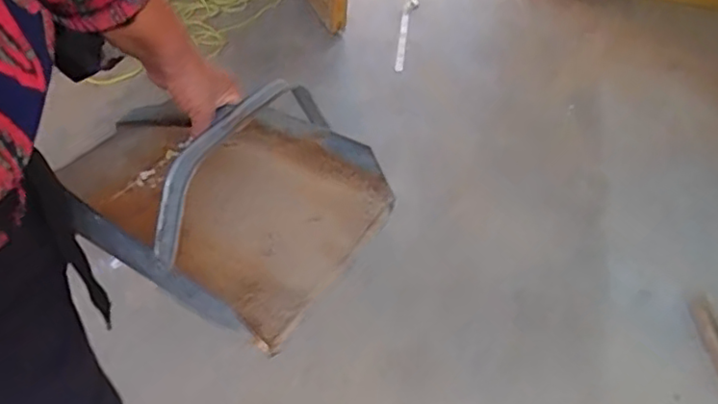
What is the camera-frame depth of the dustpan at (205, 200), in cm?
63.0
